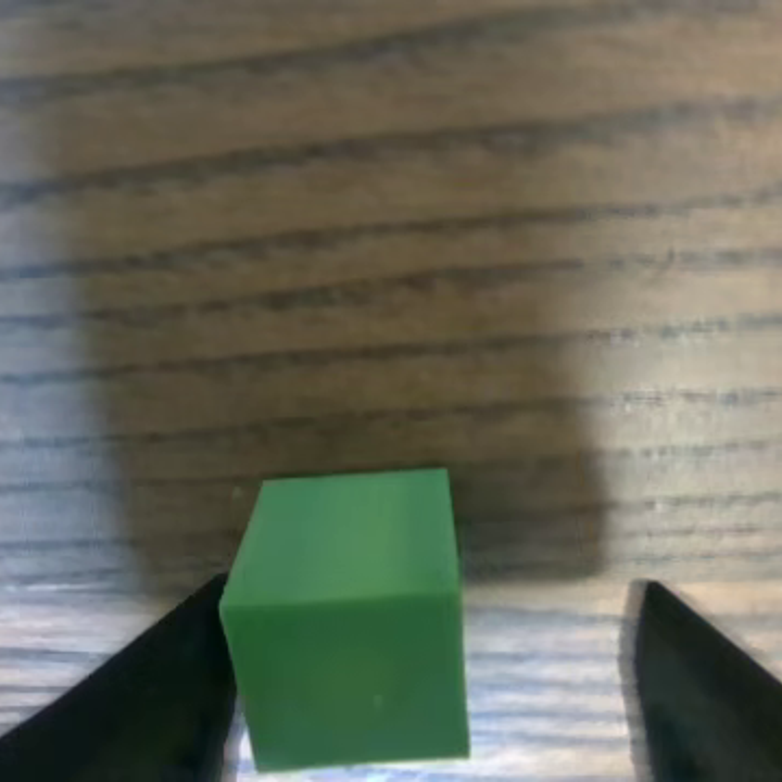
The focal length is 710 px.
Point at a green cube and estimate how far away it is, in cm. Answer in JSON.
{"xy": [342, 594], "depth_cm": 7.6}
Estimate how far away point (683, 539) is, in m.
0.110
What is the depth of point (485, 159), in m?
0.088
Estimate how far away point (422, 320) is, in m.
0.095
